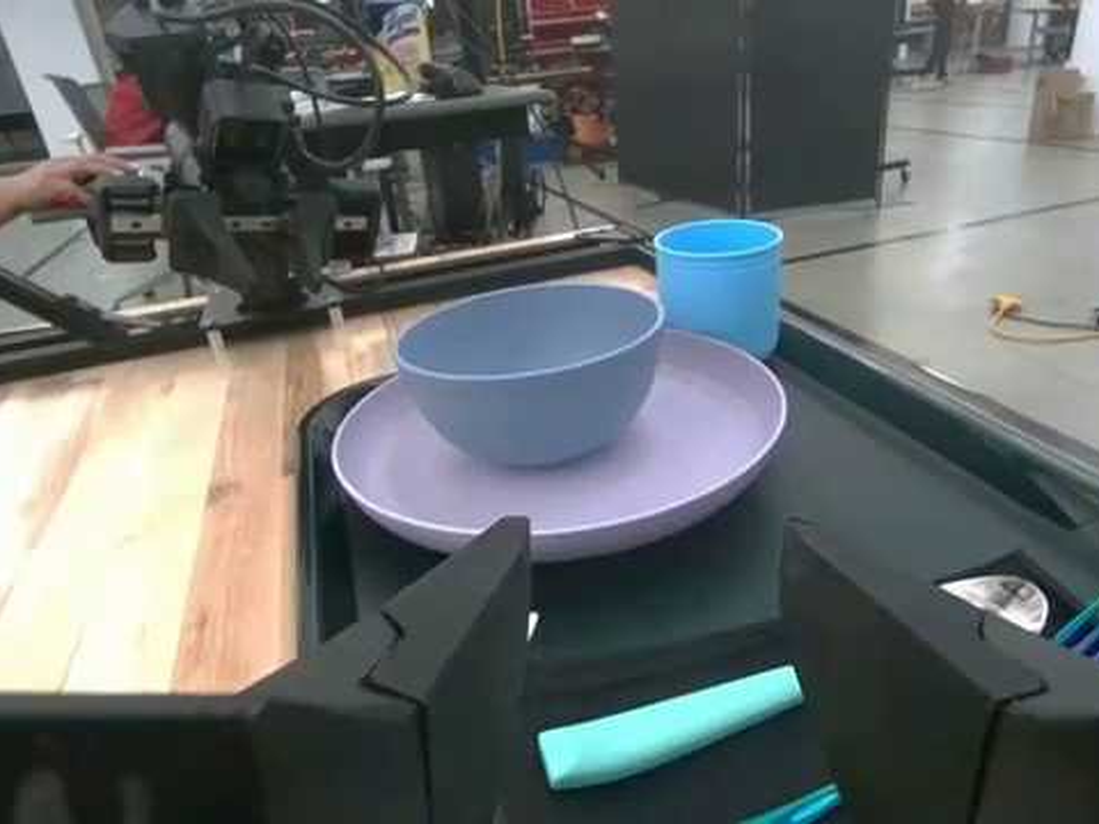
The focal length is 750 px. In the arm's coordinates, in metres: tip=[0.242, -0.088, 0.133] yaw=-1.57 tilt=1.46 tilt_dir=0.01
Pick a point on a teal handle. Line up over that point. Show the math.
Teal handle: at (674, 724)
Where the gripper would land: below the image
Error right in the image ≈ 0.013 m
Error up in the image ≈ 0.087 m
Image right, in the arm's axes = (cos(yaw), sin(yaw)) = (cos(-1.57), sin(-1.57)) = (0.001, -1.000)
Image up, in the arm's axes = (-sin(yaw), cos(yaw)) = (1.000, 0.001)
Move = error right · image right + error up · image up = 0.013 · (0.001, -1.000) + 0.087 · (1.000, 0.001) = (0.087, -0.013) m
New position = tip + move = (0.242, -0.088) + (0.087, -0.013) = (0.329, -0.101) m
Length of the move = √(0.087² + (-0.013)²) = 0.088 m
Lined up before moving (within 0.02 m)? 0.088 ≥ 0.02, so no
